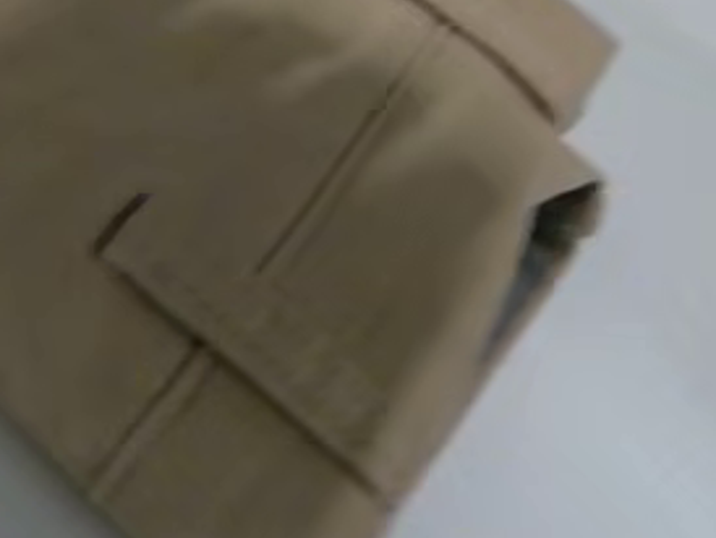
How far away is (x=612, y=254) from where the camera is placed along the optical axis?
31.2 cm

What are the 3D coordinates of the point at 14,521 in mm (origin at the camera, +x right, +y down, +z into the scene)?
(-54, 40, 157)

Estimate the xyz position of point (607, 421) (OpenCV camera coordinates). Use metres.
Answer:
(0.058, 0.036, 0.258)

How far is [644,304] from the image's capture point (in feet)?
0.994

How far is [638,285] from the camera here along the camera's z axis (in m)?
0.308

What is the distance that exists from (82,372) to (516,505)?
9.9 cm

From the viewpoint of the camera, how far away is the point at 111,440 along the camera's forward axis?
0.167 m

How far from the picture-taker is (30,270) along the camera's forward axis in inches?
6.68

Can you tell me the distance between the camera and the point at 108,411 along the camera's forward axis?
16.9 centimetres

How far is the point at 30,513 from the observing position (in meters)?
0.159

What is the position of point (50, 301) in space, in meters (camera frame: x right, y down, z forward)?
(-0.053, 0.006, 0.171)

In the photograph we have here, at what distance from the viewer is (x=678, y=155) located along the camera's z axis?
0.386 meters

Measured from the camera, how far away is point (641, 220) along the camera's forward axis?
1.099ft
